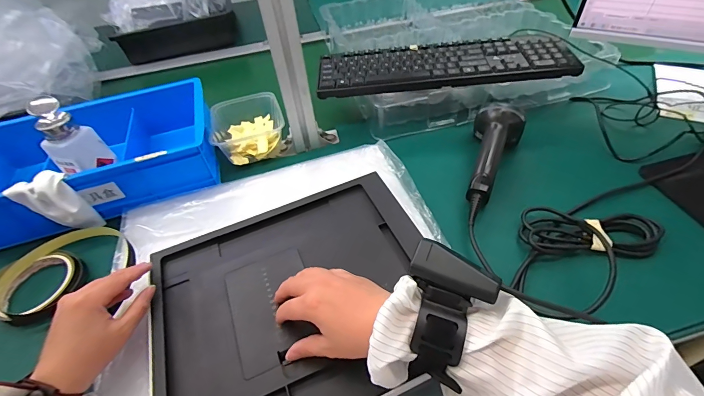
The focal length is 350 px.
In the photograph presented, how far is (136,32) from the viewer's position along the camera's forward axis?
0.78 meters

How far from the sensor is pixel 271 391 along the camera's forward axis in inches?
11.91

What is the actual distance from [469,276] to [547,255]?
19.5cm

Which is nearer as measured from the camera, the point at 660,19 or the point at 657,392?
the point at 657,392

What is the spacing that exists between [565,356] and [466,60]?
46.4cm

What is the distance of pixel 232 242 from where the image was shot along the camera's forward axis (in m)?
0.43

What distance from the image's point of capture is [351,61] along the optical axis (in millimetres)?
594

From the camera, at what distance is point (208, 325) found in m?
0.35

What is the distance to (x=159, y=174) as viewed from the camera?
1.593 feet

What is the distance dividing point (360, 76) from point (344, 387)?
43.8cm

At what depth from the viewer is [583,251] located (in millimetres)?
406

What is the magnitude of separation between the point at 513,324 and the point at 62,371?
1.201 ft

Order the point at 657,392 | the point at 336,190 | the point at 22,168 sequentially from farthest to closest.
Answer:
the point at 22,168, the point at 336,190, the point at 657,392

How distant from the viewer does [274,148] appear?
0.56 meters

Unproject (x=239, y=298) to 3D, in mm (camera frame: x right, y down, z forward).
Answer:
(-117, 105, 365)

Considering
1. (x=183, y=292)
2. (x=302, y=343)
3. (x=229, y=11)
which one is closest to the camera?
(x=302, y=343)

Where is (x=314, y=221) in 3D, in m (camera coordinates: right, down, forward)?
(-0.046, 0.029, 0.428)

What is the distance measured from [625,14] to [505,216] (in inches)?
13.68

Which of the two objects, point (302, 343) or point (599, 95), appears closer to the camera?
point (302, 343)

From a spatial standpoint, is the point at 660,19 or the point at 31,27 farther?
the point at 31,27

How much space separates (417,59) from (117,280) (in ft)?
1.67

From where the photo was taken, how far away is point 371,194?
1.465 feet

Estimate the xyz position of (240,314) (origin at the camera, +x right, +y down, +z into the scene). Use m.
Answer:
(-0.112, 0.117, 0.354)
